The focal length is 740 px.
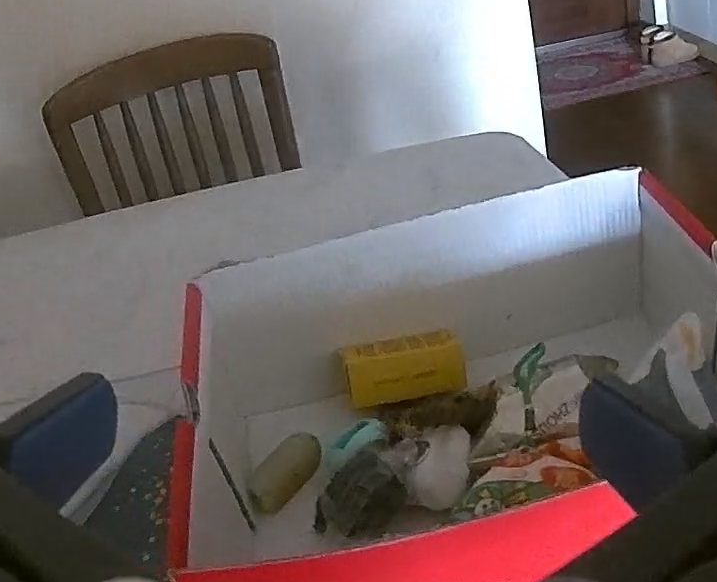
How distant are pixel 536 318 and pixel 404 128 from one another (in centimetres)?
109.6

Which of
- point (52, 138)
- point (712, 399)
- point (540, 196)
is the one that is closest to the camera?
point (712, 399)

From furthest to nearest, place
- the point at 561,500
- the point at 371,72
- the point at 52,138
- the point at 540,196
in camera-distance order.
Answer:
1. the point at 371,72
2. the point at 52,138
3. the point at 540,196
4. the point at 561,500

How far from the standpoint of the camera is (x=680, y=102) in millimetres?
2487

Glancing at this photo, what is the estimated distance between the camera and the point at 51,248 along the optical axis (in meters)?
0.74

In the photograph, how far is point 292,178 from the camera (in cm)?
75.9

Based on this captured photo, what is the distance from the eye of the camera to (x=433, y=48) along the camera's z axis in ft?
4.67

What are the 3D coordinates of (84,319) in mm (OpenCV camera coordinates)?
(-237, 28, 617)

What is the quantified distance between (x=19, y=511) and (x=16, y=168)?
4.962ft

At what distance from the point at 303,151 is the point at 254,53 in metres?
0.28

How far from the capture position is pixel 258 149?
1386 millimetres

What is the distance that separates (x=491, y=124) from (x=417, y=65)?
0.700ft

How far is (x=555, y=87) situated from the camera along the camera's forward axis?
2.70 metres

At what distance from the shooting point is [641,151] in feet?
7.40

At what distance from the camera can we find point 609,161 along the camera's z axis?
7.323 ft

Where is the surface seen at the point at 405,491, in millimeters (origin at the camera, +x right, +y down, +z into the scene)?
(24, 105, 379)

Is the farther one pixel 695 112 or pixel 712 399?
pixel 695 112

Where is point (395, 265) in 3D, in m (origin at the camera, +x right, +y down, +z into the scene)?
(0.021, -0.015, 0.434)

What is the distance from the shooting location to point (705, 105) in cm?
241.9

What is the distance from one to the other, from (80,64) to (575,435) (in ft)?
4.14

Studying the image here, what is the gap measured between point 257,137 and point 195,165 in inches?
5.19

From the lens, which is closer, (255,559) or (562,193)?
(255,559)

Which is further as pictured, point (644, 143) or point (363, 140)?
point (644, 143)
